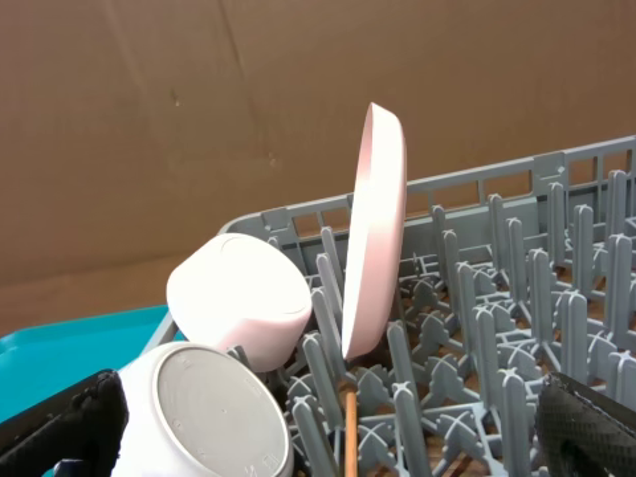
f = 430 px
Which has the larger distance to the camera, the surface at [280, 191] or the surface at [549, 104]? the surface at [280, 191]
Which has the larger distance to the camera, the surface at [494, 247] or the surface at [516, 327]? the surface at [494, 247]
Which has the larger distance to the camera, the surface at [514, 221] or the surface at [126, 35]? the surface at [126, 35]
what is distance of the surface at [558, 69] to the camera 50.8cm
